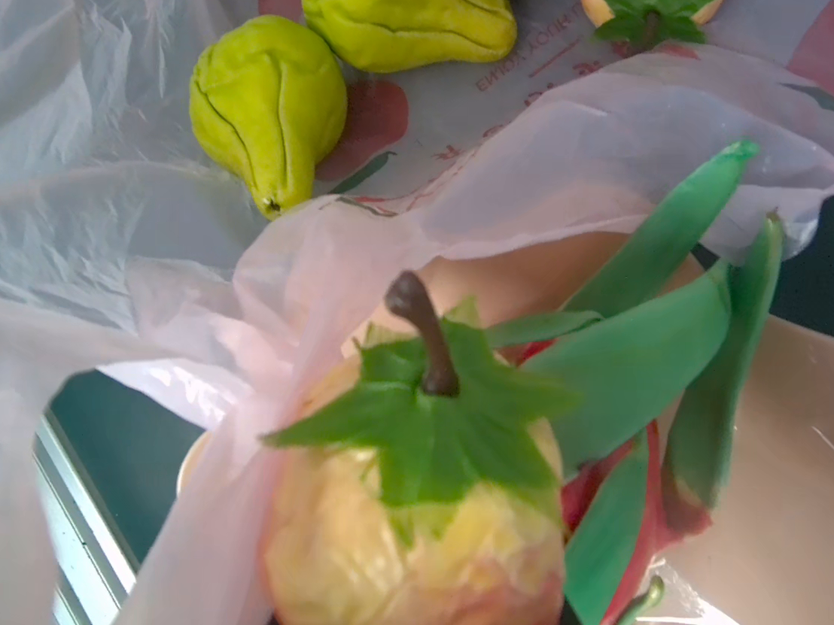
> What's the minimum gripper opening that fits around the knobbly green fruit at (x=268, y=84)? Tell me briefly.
Approximately 6.8 cm.
